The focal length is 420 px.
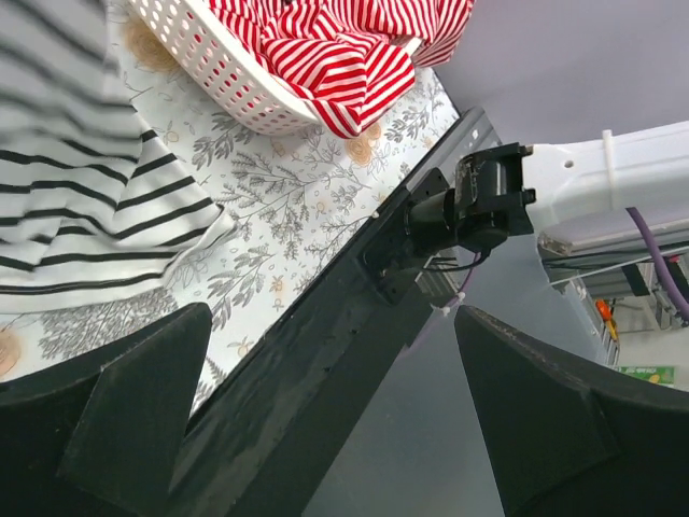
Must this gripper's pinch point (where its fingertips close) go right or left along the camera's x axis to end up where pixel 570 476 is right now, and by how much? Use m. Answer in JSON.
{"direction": "right", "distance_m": 0.045}

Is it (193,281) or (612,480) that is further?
(193,281)

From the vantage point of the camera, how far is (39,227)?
25.4cm

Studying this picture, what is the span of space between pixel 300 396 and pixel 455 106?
0.531 metres

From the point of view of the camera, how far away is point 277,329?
359 millimetres

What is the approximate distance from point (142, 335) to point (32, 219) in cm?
19.6

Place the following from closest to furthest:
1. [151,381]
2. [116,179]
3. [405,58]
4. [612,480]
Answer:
[612,480]
[151,381]
[116,179]
[405,58]

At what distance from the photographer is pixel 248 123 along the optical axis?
35.9cm

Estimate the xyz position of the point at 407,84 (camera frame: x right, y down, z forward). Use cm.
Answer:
(6.3, -15.6, 37.0)

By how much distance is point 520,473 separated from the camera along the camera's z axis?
0.098 m

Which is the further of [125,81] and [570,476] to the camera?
[125,81]

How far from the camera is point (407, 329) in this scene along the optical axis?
46.2 cm

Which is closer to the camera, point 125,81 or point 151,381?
point 151,381

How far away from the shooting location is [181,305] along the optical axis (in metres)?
0.311

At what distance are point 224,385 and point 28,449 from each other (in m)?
0.269

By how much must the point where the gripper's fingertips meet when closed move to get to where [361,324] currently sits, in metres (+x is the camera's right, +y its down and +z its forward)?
(0.026, 0.044, 0.271)

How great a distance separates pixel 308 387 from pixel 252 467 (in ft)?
0.257

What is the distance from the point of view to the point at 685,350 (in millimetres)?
2287

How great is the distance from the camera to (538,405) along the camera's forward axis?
0.294 feet

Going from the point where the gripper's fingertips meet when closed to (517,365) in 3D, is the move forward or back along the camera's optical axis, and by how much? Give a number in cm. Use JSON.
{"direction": "back", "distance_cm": 4.9}

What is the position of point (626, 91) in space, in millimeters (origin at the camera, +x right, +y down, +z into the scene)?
(378, -223, 544)

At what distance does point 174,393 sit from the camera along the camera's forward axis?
118mm

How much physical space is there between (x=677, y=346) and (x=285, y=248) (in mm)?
2800

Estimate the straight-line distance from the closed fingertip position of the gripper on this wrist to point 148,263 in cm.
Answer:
20.0

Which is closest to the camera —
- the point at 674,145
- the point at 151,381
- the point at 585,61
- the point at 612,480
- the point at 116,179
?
the point at 612,480

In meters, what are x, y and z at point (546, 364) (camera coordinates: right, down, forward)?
(0.045, 0.022, 0.090)

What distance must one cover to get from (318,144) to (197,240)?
18.0cm
